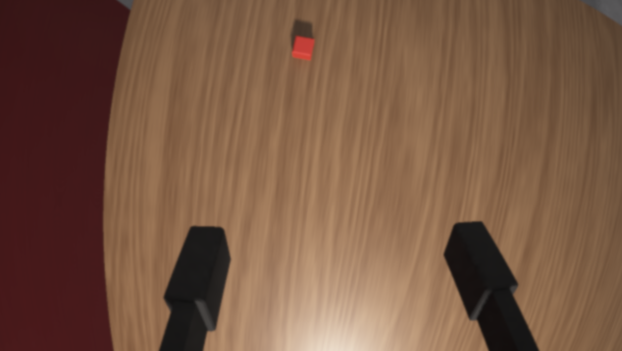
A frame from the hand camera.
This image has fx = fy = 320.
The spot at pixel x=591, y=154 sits 362 mm from the camera.
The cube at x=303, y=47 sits 332 mm from the camera.
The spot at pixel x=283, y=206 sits 367 mm from the camera.
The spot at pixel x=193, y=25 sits 349 mm from the camera.
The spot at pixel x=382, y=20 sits 349 mm from the camera.
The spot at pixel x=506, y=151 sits 362 mm from the camera.
